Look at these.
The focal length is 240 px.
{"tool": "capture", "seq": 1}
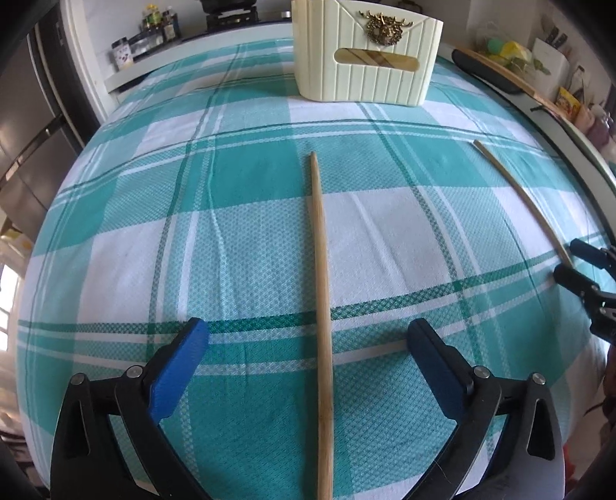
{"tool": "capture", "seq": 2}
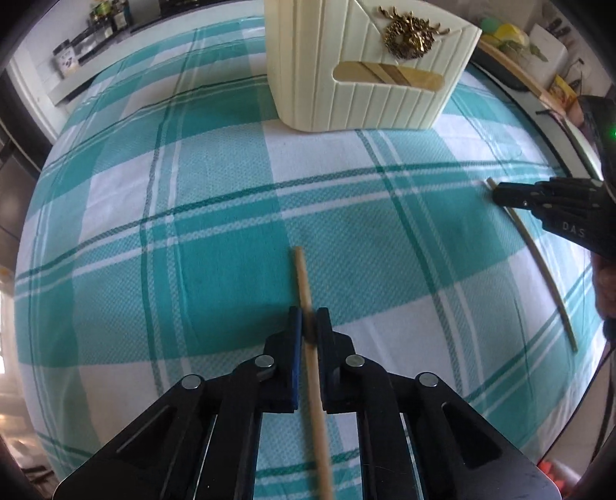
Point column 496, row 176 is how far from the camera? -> Close to 17.9 cm.
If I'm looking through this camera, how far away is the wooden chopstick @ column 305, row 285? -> About 13.0 cm.
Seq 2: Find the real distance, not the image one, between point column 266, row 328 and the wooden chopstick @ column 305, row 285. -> Around 3.2 cm, point to point.
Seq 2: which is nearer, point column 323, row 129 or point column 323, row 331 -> Point column 323, row 331, it seems.
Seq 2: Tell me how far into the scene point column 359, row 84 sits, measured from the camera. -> Looks like 13.4 cm.
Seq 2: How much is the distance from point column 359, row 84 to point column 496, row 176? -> Best guess: 17.1 cm.
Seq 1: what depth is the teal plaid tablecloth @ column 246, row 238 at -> The depth is 13.6 cm.
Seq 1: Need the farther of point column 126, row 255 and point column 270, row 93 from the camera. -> point column 270, row 93
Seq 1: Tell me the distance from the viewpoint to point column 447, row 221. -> Looks like 14.1 cm.
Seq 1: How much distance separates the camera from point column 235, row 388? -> Point column 235, row 388 sits about 9.5 cm away.
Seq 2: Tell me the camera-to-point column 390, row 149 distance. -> Around 17.4 cm.
